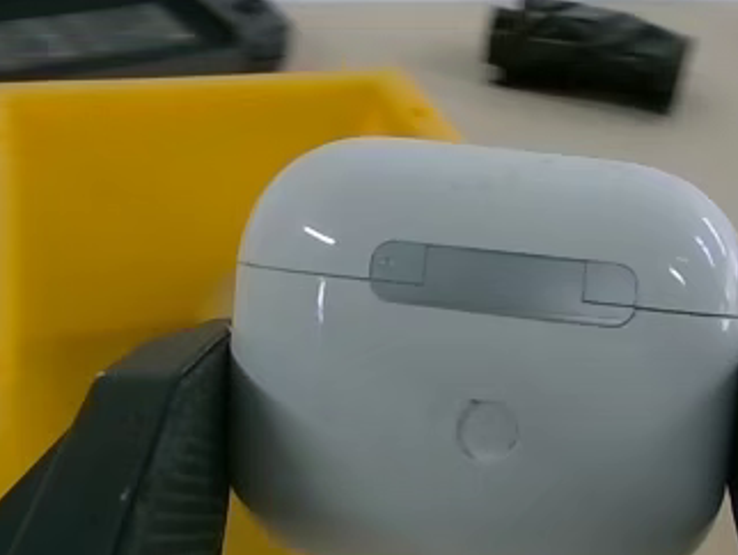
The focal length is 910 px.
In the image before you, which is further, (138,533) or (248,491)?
(248,491)

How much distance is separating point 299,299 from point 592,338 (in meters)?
0.029

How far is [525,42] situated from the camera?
1.635 feet

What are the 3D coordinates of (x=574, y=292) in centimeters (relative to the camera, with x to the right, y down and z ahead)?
(2.0, 0.1, 8.6)

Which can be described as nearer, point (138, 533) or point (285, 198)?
point (138, 533)

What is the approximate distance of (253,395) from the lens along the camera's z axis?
0.092 metres

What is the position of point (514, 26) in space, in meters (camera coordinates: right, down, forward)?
(0.081, -0.140, 0.505)

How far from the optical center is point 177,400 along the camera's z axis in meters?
0.079

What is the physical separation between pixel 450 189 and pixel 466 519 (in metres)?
0.033

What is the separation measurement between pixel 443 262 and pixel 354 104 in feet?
0.606

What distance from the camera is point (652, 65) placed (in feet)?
1.581

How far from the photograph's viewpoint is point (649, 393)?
0.084 meters

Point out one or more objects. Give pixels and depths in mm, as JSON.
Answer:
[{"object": "white case", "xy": [491, 354], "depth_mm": 86}]

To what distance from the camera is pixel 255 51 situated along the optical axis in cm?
49.2

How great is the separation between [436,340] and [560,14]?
453 millimetres

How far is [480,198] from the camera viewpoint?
0.090 m

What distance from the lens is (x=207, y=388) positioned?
0.289 ft
